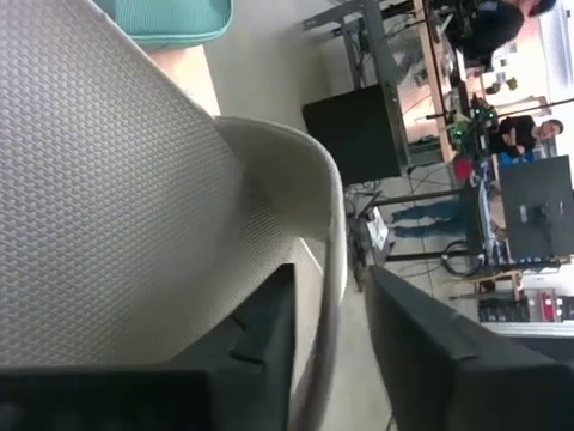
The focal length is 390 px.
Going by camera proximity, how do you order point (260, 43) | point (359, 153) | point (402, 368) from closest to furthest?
point (402, 368) → point (260, 43) → point (359, 153)

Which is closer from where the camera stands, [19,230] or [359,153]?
[19,230]

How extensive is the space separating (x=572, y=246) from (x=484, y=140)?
3.141 feet

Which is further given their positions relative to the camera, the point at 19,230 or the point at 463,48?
the point at 463,48

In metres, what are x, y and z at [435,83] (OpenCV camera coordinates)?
(1.012, -0.898, 2.579)

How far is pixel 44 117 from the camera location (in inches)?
4.85

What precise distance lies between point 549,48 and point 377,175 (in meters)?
2.39

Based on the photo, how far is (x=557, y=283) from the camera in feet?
12.95

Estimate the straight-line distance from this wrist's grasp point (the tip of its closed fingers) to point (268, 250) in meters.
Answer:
0.07

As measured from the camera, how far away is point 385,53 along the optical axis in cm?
262.3

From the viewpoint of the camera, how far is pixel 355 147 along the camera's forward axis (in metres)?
2.55

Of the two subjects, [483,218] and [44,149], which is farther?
[483,218]

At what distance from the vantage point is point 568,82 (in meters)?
3.40

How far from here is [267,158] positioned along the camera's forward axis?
161 millimetres

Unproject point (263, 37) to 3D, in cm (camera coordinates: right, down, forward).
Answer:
(-13.7, -105.9, 231.0)

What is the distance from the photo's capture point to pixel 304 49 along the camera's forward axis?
8.924 ft

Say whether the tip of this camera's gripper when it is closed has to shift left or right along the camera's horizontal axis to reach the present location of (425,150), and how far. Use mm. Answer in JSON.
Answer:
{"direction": "right", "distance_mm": 1019}

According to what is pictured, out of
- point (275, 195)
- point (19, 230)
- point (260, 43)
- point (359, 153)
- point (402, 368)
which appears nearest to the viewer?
point (402, 368)

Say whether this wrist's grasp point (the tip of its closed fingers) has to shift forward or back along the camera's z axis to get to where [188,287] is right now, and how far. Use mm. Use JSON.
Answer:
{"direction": "forward", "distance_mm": 40}

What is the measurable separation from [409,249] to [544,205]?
3.691ft

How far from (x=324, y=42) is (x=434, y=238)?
1826 millimetres

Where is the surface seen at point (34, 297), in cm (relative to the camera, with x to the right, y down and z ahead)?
(-7.4, 2.4, 11.7)

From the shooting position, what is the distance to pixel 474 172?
2840mm

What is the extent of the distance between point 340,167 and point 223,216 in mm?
2531

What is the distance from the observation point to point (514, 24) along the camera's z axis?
271.9 centimetres

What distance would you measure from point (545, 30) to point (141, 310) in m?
4.46

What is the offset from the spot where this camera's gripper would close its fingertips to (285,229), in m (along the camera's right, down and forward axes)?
(-0.016, -0.012, 0.067)
